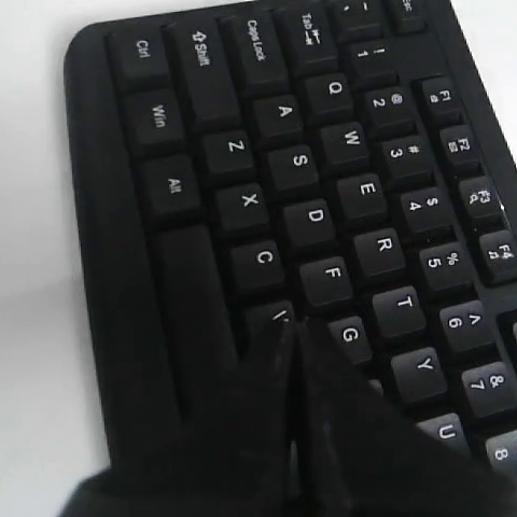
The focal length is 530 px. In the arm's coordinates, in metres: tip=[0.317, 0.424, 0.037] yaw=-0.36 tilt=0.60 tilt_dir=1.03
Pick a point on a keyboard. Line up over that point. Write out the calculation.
Keyboard: at (287, 158)
Going straight down, the gripper lands at: (276, 381)
Gap right in the image ≈ 0.003 m
Gap up in the image ≈ 0.069 m
Image right, in the arm's axes = (cos(yaw), sin(yaw)) = (cos(-0.36), sin(-0.36)) = (0.936, -0.352)
Image up, in the arm's axes = (-sin(yaw), cos(yaw)) = (0.352, 0.936)
Move = gap right × image right + gap up × image up = 0.003 × (0.936, -0.352) + 0.069 × (0.352, 0.936) = (0.027, 0.064) m
New position = tip + move = (0.317, 0.424) + (0.027, 0.064) = (0.344, 0.488) m
Length of the move = √(0.027² + 0.064²) = 0.069 m
Lined up to begin with (within 0.02 m)? 0.069 ≥ 0.02, so no
